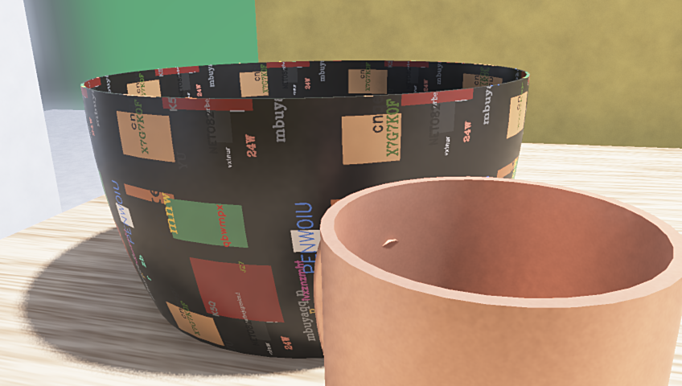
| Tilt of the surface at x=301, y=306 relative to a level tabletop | 74 deg |
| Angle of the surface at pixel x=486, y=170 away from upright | 5 deg |
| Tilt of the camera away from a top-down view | 73 deg |
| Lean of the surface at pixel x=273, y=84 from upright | 2 deg |
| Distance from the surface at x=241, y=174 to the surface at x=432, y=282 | 8.4 centimeters |
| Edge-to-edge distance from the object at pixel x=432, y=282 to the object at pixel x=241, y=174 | 2.1 centimeters |
